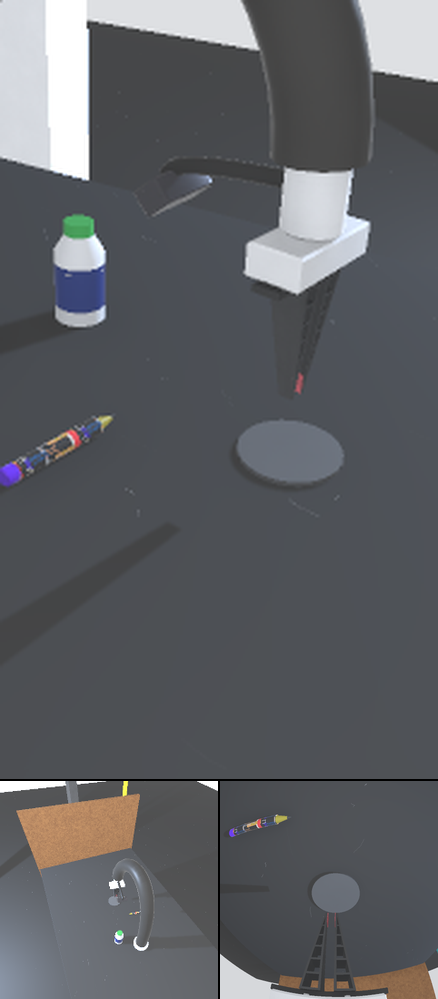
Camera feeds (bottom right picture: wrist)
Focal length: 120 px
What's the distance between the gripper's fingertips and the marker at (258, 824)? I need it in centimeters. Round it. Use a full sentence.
The marker at (258, 824) lies roughly 18 cm from the fingertips.
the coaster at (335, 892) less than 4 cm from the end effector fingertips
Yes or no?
No.
